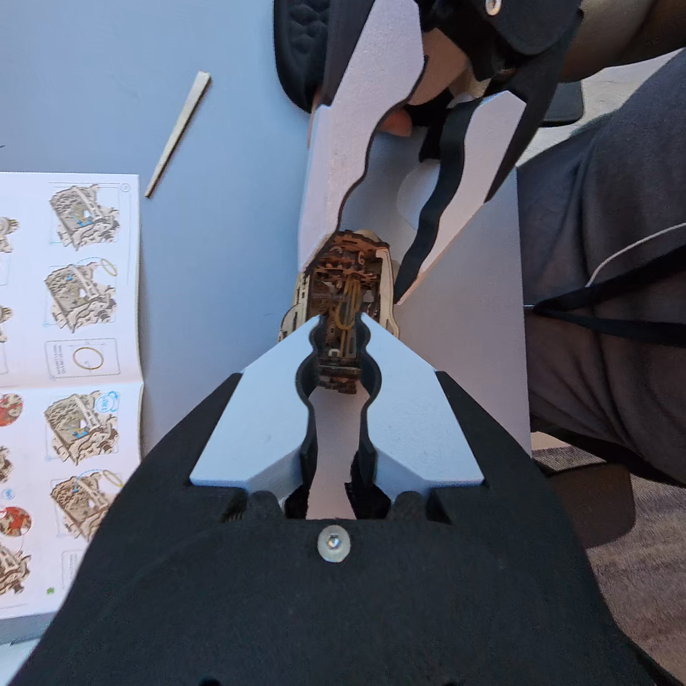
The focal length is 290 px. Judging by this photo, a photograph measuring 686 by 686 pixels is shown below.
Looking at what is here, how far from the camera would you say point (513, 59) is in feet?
0.385

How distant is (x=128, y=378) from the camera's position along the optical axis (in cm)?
20.6

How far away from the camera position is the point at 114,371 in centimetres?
20.4

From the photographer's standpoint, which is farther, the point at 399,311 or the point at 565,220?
the point at 565,220

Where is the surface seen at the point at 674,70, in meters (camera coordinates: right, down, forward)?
(0.226, -0.186, 0.197)

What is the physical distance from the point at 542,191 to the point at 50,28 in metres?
0.413

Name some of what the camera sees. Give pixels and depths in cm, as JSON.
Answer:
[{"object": "model", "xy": [345, 282], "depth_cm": 16.6}, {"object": "thin wooden stick", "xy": [178, 133], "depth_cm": 21.2}]

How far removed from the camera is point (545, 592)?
45 mm

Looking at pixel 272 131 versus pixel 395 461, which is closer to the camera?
pixel 395 461

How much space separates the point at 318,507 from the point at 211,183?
0.258 metres

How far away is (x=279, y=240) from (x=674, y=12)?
32.9cm

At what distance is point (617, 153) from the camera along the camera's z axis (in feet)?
0.712

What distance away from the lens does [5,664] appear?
17.9 centimetres

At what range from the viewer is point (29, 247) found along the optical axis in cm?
20.0

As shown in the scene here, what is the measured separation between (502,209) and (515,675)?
280 millimetres

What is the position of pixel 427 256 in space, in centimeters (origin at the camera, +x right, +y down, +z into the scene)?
(4.3, -4.4, 14.5)

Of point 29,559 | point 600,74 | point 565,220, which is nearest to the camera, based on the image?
point 29,559

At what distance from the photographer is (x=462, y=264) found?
0.237 meters
